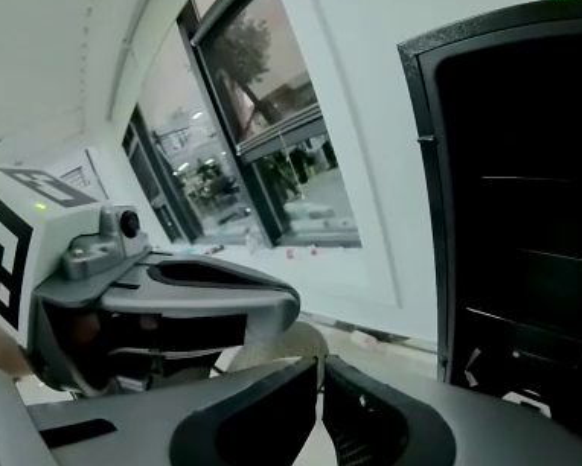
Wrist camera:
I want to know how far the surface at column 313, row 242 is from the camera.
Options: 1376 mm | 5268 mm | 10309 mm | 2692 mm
1376 mm
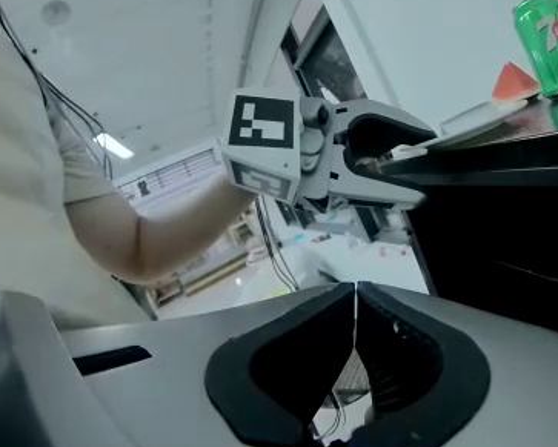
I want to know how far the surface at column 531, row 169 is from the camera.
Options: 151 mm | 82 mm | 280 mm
82 mm
